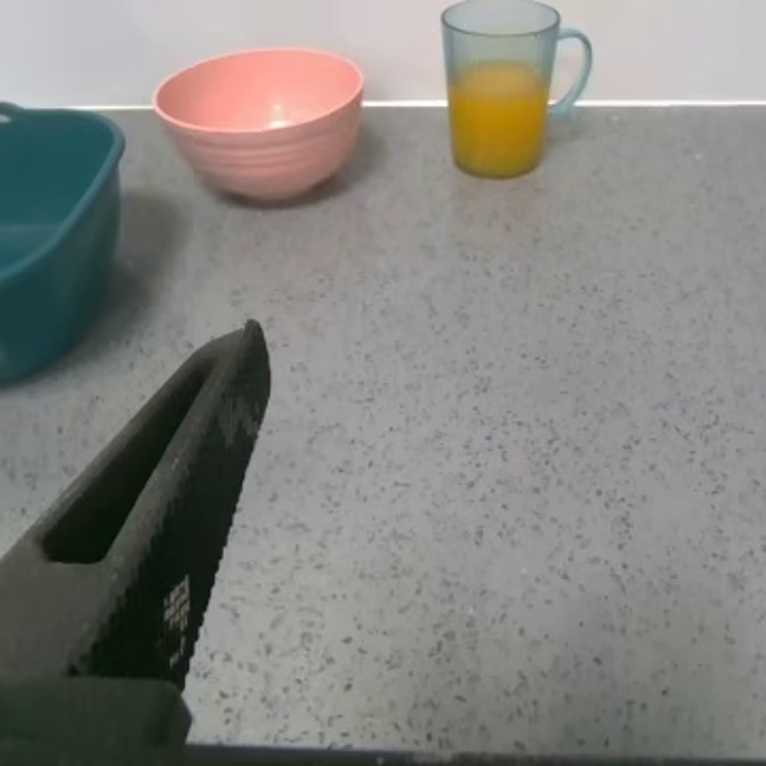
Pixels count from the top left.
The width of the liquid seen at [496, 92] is 7 cm.
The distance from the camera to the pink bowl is 55 cm.
